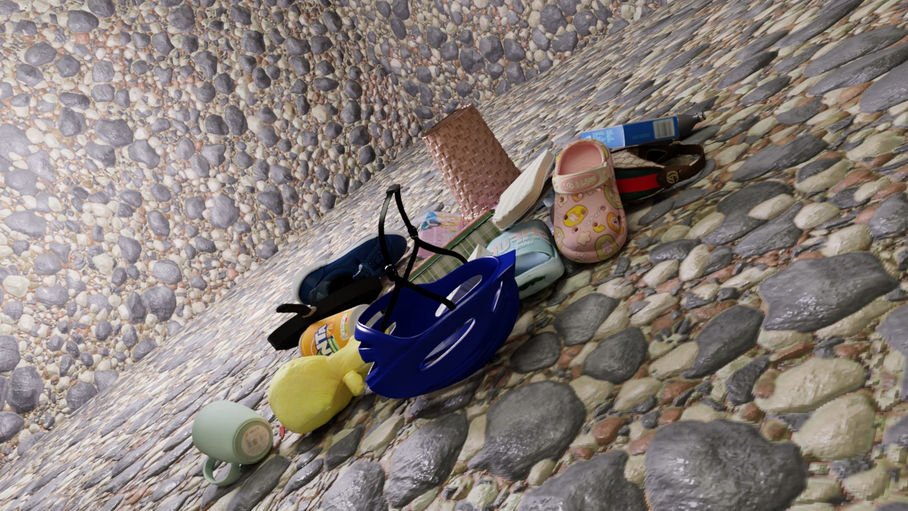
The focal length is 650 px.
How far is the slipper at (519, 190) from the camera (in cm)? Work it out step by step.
Edge pixels: (553, 156), (492, 221)
Real size across the line of sight ~ 13.5 cm
Size in the image = sqrt((553 - 492)**2 + (221 - 156)**2) = 89 px
Distance = focal length * real size / size in the image = 650 * 13.5 / 89 = 98.6 cm
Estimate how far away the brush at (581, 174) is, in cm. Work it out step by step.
Edge pixels: (585, 142), (585, 215)
Real size across the line of sight ~ 11.9 cm
Size in the image = 215 - 142 = 73 px
Distance = focal length * real size / size in the image = 650 * 11.9 / 73 = 106.0 cm
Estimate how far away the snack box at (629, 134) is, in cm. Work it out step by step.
Edge pixels: (580, 138), (678, 121)
Real size across the line of sight ~ 15.0 cm
Size in the image = sqrt((678 - 580)**2 + (138 - 121)**2) = 99 px
Distance = focal length * real size / size in the image = 650 * 15.0 / 99 = 98.5 cm
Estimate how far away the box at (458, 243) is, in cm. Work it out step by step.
Edge pixels: (398, 273), (493, 211)
Real size across the line of sight ~ 17.6 cm
Size in the image = sqrt((493 - 398)**2 + (273 - 211)**2) = 113 px
Distance = focal length * real size / size in the image = 650 * 17.6 / 113 = 101.2 cm
